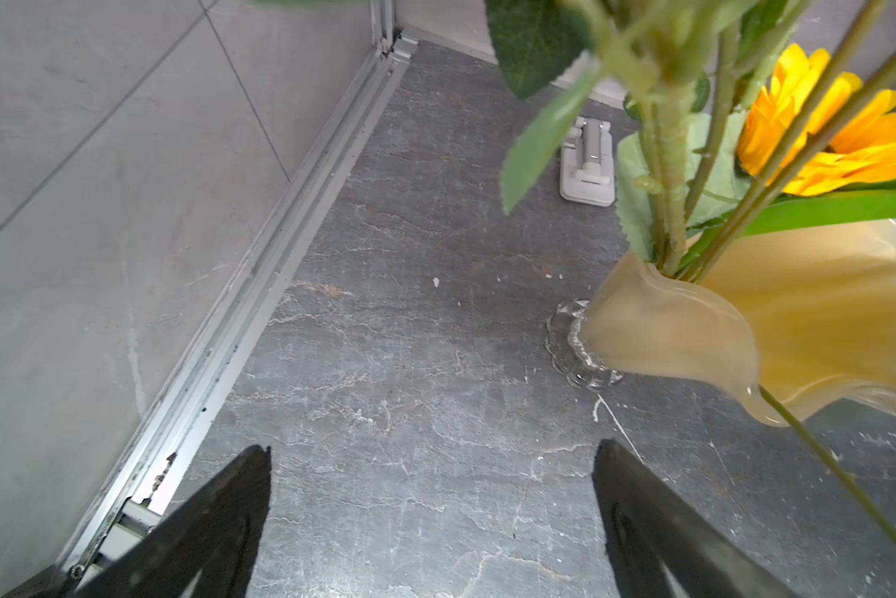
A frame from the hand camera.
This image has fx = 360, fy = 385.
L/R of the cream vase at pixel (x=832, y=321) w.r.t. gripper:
right
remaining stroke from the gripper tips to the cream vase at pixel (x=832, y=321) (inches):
3.8
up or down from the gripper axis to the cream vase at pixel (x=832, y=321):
down
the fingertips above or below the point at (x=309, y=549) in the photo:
above
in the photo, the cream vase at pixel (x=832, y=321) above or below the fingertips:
above
